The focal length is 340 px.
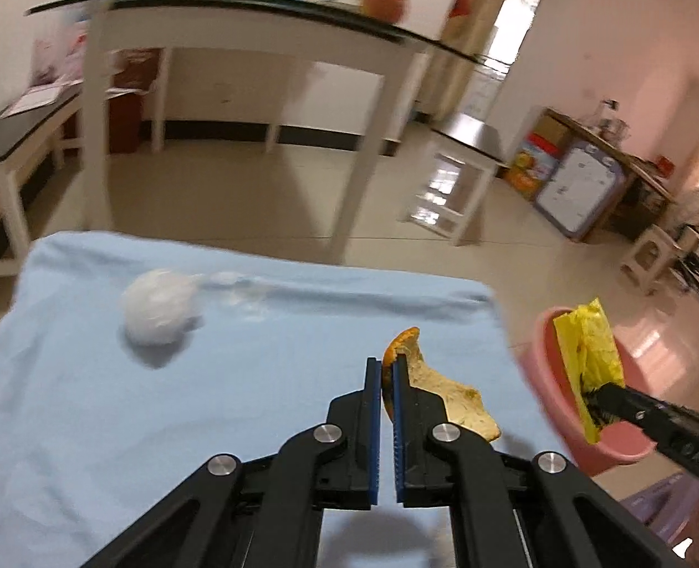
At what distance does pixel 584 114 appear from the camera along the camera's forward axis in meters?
2.282

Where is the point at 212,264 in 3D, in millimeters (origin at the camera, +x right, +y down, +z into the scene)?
(-130, -18, 303)

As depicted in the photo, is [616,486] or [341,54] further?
[616,486]

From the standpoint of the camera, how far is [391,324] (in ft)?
1.080

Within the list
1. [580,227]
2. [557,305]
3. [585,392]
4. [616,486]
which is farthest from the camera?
[580,227]

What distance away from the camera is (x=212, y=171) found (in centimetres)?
137.8

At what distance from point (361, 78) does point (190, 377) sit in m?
1.872

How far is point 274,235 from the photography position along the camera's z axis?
3.886 feet

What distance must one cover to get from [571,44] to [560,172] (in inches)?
45.57

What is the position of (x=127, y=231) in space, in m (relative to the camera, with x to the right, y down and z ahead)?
(-0.777, -0.175, 0.994)

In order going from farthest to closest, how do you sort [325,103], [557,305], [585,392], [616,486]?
[325,103] > [557,305] > [616,486] > [585,392]

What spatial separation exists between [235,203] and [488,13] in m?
3.051

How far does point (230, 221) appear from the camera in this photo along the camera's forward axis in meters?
1.172

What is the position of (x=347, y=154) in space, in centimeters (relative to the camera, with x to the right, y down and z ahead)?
(-2.0, -75.7, 189.9)

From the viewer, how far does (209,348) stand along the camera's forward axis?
0.845 ft

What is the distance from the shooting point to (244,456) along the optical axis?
0.203 metres

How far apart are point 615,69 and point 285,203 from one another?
327.0cm

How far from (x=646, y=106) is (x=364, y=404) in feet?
15.007

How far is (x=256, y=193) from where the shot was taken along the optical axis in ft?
4.395

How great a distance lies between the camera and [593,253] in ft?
6.631

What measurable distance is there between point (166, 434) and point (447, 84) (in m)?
3.592

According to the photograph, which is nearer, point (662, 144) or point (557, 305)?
point (557, 305)

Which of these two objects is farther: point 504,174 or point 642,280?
point 504,174
